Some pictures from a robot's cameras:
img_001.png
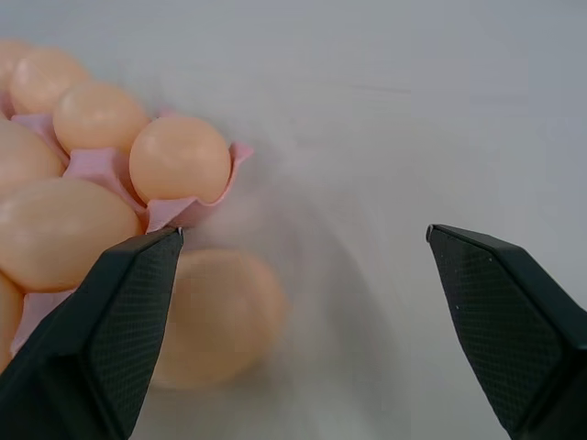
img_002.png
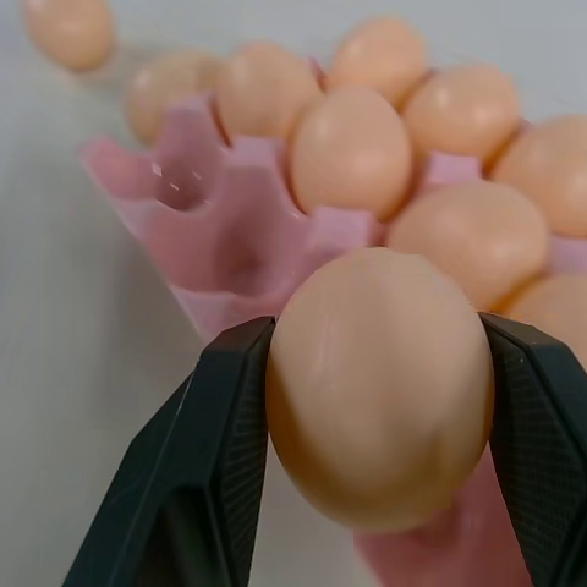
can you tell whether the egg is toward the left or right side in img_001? left
